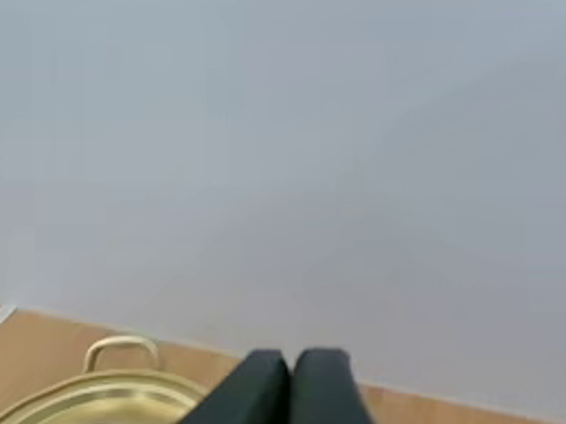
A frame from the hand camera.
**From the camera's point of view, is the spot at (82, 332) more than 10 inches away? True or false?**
True.

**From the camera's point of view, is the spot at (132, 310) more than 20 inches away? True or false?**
True.

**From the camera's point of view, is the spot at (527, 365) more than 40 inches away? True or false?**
False.

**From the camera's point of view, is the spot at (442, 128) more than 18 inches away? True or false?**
True.

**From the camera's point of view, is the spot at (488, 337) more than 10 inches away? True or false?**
True.

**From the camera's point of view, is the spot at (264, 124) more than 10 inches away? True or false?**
True.

